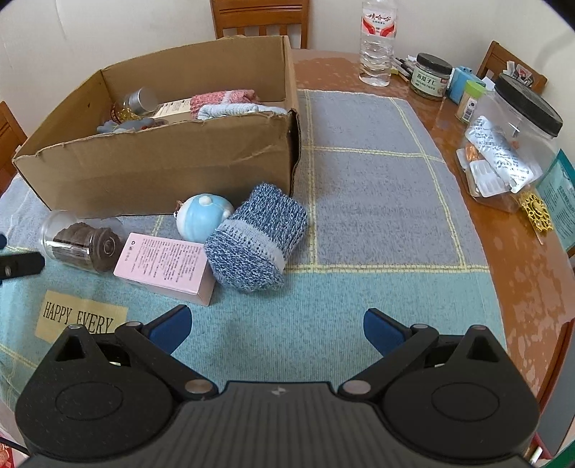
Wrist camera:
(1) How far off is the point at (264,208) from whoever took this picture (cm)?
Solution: 18.2
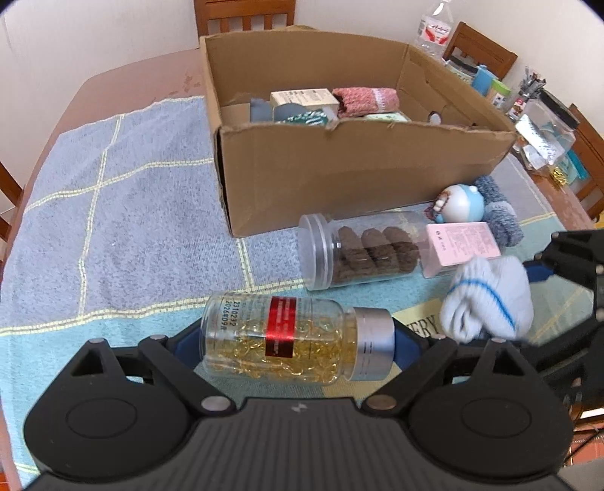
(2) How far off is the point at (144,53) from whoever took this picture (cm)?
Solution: 69.4
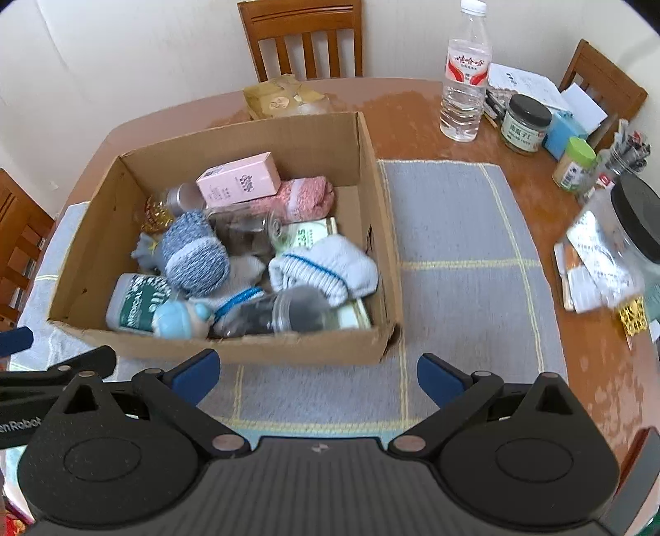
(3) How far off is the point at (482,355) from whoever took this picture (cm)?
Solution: 24.4
